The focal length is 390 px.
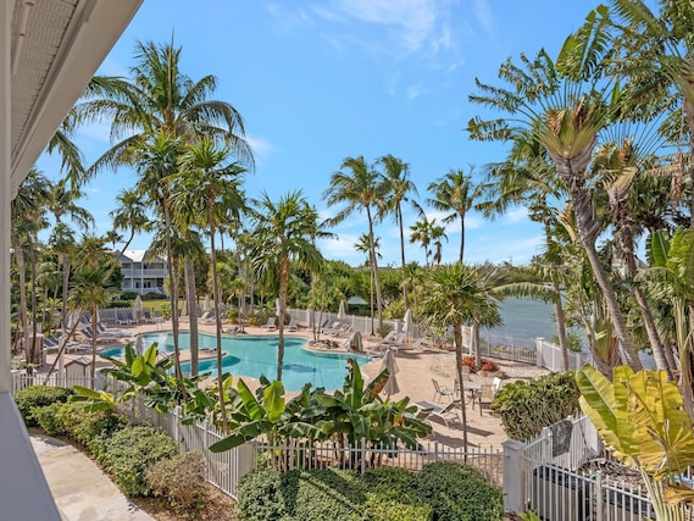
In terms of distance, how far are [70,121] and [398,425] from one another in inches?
498

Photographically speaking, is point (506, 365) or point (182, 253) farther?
point (506, 365)

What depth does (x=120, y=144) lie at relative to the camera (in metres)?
12.7

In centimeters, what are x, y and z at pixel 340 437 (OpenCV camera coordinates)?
(-11, 329, 731)

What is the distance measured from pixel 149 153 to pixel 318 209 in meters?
4.04

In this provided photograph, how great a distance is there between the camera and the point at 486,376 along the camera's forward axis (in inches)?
604

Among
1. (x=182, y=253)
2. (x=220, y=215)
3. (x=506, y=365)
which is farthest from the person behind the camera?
(x=506, y=365)

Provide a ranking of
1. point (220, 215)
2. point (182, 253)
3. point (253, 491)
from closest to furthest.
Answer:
point (253, 491) → point (220, 215) → point (182, 253)

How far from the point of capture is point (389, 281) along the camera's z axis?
3296 cm

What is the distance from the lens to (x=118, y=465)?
6.94 m

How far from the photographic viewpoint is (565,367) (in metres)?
13.4

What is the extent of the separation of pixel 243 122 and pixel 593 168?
10930 mm

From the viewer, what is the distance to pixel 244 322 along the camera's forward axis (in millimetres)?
29652

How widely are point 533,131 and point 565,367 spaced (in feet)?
28.0

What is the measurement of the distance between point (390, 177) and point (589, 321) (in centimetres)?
1464

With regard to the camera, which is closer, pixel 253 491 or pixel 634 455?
pixel 634 455

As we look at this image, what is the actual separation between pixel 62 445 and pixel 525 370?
15.6m

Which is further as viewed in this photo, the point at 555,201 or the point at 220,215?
the point at 555,201

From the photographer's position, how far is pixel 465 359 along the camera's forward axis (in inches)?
680

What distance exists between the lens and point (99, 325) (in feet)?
84.8

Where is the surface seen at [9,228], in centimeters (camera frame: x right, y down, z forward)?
(-111, -10, 129)

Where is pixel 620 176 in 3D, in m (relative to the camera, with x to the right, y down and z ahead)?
(6.19, -1.91, 8.95)

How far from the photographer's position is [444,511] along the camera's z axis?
5.66 metres
